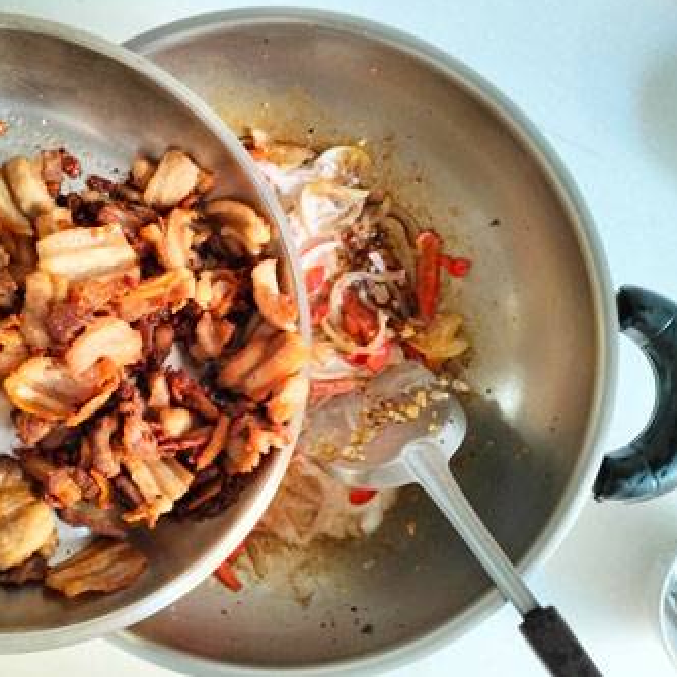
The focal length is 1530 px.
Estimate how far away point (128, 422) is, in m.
0.645
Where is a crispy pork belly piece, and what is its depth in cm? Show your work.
Location: (61, 388)
Edge pixels: (5, 390), (116, 388)
Size in pixels = √((116 - 5)² + (390 - 388)²) = 111 px
True size ≈ 4.7 cm
Depth = focal length × true size / size in pixels = 1530 × 4.7 / 111 = 64.8 cm
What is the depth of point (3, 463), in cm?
66.8
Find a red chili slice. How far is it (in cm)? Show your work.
Location: (428, 272)
Edge pixels: (426, 319), (428, 232)
Size in pixels = √((428 - 426)² + (319 - 232)²) = 87 px
True size ≈ 4.2 cm
Depth = focal length × true size / size in pixels = 1530 × 4.2 / 87 = 73.9 cm
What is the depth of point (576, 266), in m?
0.686
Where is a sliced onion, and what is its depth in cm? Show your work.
Location: (331, 205)
Edge pixels: (301, 209), (367, 197)
Size in pixels = √((367 - 301)² + (209 - 197)²) = 67 px
True size ≈ 3.2 cm
Depth = focal length × true size / size in pixels = 1530 × 3.2 / 67 = 73.1 cm
